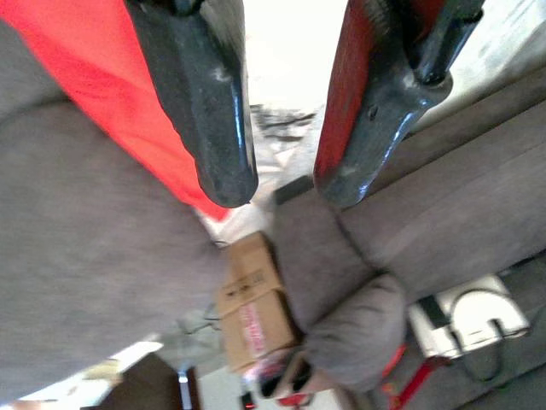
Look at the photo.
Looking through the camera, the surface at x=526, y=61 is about 108.1 cm away.
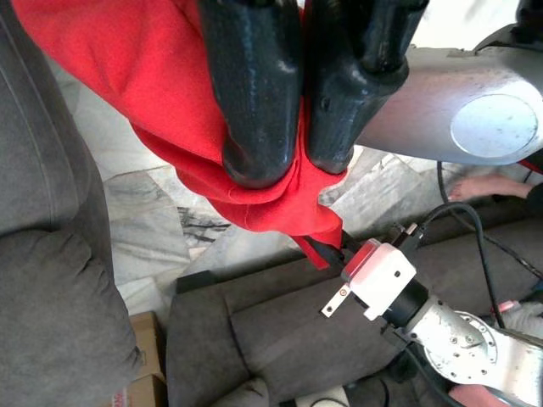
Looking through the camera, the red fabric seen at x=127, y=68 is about 8.7 cm away.
